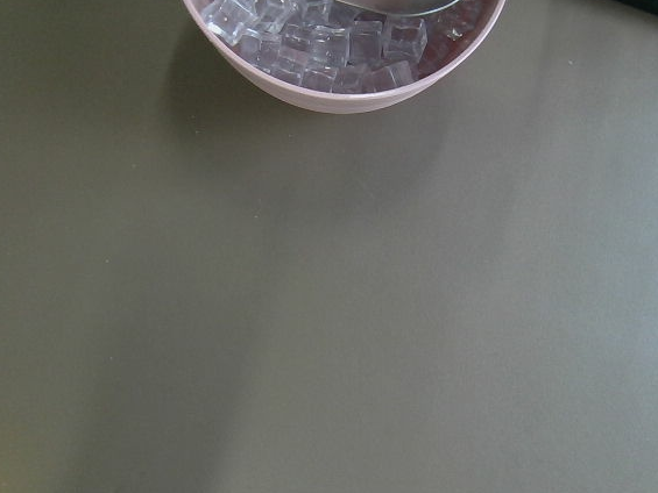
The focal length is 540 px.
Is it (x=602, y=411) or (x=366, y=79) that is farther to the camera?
(x=602, y=411)

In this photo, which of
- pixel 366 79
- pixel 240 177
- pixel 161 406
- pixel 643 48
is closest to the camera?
pixel 366 79

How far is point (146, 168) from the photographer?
377mm

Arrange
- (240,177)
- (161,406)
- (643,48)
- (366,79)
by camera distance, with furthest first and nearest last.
(643,48), (240,177), (161,406), (366,79)

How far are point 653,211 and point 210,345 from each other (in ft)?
1.105

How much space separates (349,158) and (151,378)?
0.661ft

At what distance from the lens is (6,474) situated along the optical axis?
1.134 ft

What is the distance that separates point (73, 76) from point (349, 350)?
0.894 ft

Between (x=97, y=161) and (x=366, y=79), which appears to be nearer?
(x=366, y=79)

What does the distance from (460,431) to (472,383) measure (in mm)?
34

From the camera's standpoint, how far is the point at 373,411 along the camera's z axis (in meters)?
0.363

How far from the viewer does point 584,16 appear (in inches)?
16.25

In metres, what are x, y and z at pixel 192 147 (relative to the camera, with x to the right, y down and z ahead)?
(-0.096, -0.070, 0.381)

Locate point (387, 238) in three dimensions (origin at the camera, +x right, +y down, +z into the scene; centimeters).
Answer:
(4.1, -0.5, 38.0)

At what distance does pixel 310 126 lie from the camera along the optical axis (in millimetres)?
388

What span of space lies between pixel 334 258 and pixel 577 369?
0.188m

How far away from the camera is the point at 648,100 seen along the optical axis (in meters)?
0.406

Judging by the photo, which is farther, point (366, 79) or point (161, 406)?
point (161, 406)

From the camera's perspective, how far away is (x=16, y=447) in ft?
1.143

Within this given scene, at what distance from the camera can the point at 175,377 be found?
35.9 centimetres

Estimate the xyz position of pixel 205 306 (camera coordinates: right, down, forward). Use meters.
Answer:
(-0.083, 0.041, 0.367)

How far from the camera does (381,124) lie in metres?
0.392

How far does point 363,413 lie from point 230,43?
25.3 centimetres
